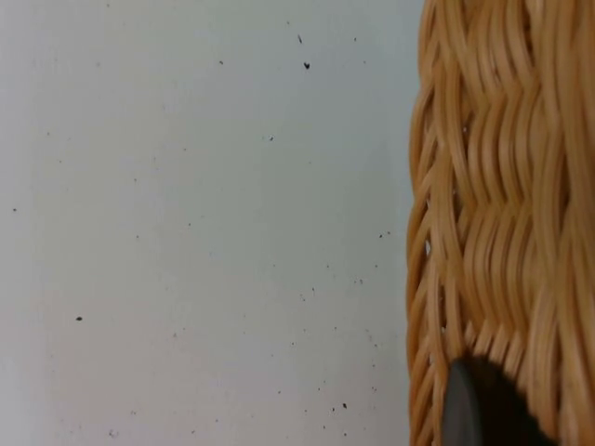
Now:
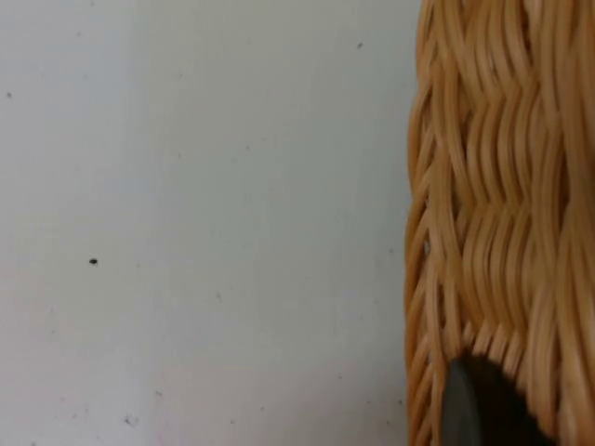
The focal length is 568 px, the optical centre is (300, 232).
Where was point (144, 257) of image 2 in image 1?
[116, 310]
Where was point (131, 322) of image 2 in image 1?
[110, 359]
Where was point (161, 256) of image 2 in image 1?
[129, 308]
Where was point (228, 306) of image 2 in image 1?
[184, 341]
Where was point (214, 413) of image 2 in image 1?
[180, 425]
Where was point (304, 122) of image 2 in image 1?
[232, 197]
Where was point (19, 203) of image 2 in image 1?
[22, 280]
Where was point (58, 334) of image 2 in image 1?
[56, 371]
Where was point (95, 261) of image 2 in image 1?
[80, 316]
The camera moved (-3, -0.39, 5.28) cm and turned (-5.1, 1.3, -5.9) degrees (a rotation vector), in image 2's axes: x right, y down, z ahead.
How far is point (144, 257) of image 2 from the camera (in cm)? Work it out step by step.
In image 1: (116, 310)
Lens distortion: small
Without the rotation = (116, 310) rotated by (5.1, -1.3, 5.9) degrees = (98, 240)
Parallax in x = 98 - 144 = -46 px
Pixels from centre = 98 - 300 = -202 px
Depth = (focal length × move right - pixels from centre × move ahead) / parallax = (568 × (-3) - (-202) × 5.28) / (-46) = (-1704 - (-1066.56)) / (-46) = -637.44 / (-46) = 13.9 cm
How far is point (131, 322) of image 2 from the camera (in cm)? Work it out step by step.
In image 1: (110, 359)
Lens distortion: small
Without the rotation = (110, 359) rotated by (5.1, -1.3, 5.9) degrees = (89, 287)
Parallax in x = 89 - 131 = -42 px
Pixels from centre = 89 - 300 = -211 px
Depth = (focal length × move right - pixels from centre × move ahead) / parallax = (568 × (-3) - (-211) × 5.28) / (-42) = (-1704 - (-1114.08)) / (-42) = -589.92 / (-42) = 14.0 cm
